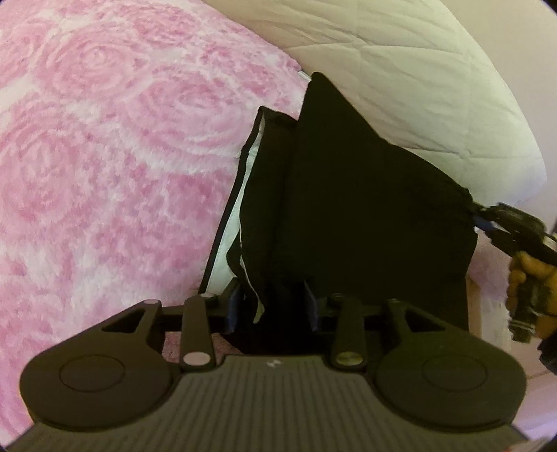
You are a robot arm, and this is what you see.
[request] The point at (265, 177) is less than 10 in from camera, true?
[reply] Yes
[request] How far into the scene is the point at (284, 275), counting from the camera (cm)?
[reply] 15.4 cm
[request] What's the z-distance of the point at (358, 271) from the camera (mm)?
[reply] 186 mm
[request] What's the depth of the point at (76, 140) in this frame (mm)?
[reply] 144 mm
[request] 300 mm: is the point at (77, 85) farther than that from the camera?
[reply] No
